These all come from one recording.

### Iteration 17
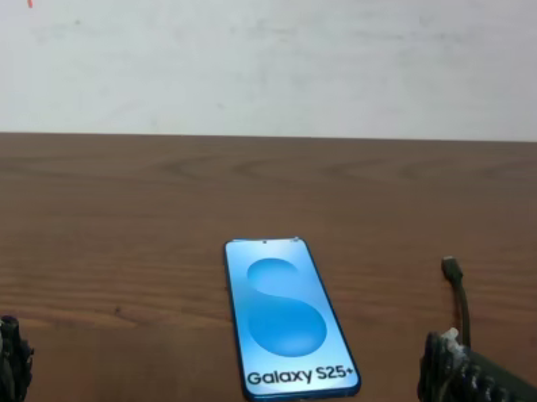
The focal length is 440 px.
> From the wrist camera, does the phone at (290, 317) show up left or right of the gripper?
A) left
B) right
B

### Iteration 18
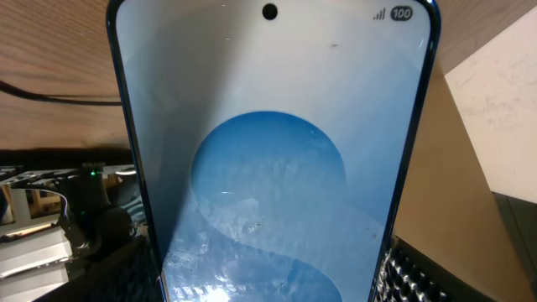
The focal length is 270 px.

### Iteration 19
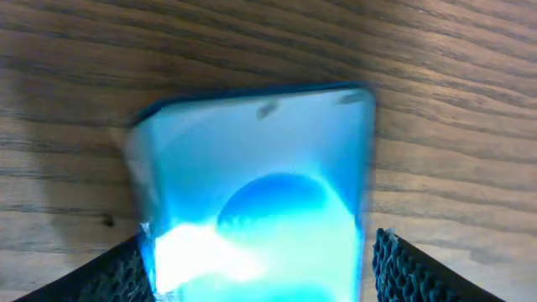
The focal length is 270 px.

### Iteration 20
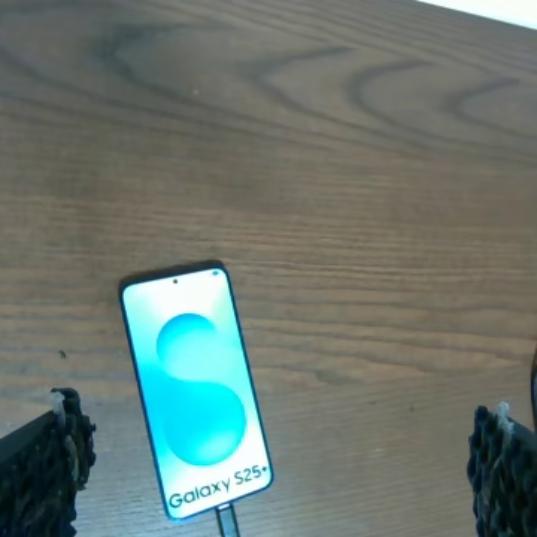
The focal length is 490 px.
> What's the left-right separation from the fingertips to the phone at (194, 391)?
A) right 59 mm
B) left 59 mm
B
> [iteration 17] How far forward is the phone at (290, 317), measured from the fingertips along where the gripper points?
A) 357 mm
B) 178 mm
B
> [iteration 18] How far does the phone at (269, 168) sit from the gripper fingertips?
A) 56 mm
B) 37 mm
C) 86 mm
B
